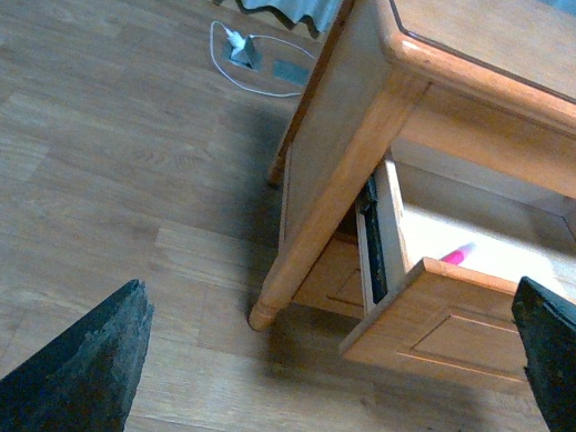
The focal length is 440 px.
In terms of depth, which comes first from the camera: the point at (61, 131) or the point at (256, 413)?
The point at (256, 413)
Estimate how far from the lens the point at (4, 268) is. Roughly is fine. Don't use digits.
Sixty-five centimetres
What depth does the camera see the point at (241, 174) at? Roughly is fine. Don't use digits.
Ninety-eight centimetres
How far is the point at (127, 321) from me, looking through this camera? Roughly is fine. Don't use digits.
Nine centimetres
